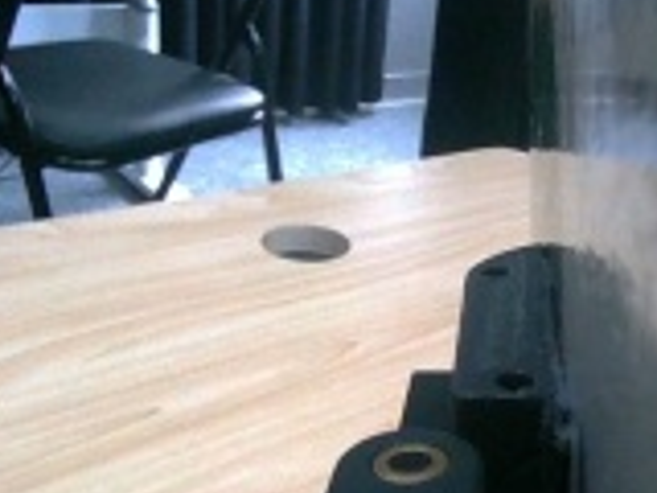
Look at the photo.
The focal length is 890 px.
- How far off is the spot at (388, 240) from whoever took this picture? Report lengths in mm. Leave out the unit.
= 538
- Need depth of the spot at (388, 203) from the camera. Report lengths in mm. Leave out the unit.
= 592
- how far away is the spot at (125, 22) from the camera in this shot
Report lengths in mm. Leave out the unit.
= 1971
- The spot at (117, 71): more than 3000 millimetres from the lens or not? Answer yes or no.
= No
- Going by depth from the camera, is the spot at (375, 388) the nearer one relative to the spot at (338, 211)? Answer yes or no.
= Yes
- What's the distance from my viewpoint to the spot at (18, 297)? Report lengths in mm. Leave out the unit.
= 451
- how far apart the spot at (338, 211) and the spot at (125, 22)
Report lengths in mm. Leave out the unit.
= 1520
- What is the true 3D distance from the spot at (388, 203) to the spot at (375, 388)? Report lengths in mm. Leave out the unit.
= 216
